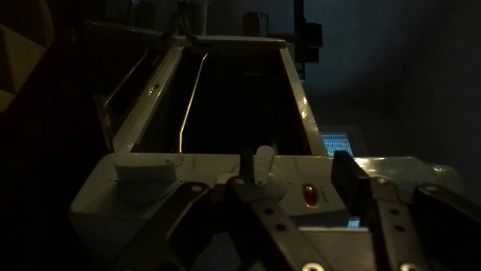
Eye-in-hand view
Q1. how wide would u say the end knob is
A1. Close to 38 millimeters.

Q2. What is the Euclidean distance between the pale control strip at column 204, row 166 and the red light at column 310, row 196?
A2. I'd say 77 millimeters.

